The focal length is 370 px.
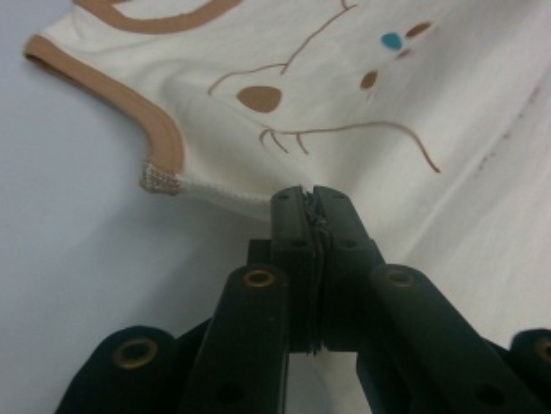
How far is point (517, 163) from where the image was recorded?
0.611 ft

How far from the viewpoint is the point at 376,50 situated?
8.30 inches

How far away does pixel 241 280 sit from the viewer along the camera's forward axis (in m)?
0.071

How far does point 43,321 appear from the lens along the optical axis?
140 mm

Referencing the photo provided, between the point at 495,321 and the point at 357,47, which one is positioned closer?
the point at 495,321

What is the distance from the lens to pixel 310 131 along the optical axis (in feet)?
0.604

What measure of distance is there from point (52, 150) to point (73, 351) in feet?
0.299

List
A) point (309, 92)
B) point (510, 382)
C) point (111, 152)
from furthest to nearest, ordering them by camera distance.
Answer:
point (309, 92) > point (111, 152) > point (510, 382)

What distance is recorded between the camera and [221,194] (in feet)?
0.505

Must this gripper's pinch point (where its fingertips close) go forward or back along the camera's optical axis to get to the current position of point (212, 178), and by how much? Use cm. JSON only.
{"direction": "forward", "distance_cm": 4.9}

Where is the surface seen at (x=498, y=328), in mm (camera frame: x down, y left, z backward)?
(49, -90, -150)

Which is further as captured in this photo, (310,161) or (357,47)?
(357,47)

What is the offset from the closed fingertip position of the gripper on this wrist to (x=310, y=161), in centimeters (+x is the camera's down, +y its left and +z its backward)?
(-2.8, -0.7, -6.1)

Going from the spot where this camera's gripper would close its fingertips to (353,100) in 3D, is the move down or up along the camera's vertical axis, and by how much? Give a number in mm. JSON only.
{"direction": "up", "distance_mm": 62}

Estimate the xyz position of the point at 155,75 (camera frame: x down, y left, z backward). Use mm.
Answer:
(-68, 62, -191)

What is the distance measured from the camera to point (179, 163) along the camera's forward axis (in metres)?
0.163

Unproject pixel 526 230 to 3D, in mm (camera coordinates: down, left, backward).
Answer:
(11, -115, -171)

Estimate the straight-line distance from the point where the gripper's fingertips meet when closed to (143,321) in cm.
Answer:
7.7

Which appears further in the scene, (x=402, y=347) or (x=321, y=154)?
(x=321, y=154)

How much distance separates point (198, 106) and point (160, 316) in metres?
0.095

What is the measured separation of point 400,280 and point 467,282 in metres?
0.103

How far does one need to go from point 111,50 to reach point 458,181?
190 millimetres

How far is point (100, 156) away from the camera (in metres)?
0.171

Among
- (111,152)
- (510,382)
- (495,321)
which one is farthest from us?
(111,152)

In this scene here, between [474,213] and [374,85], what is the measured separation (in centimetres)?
8.2

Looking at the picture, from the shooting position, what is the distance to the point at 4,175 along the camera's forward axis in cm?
16.4
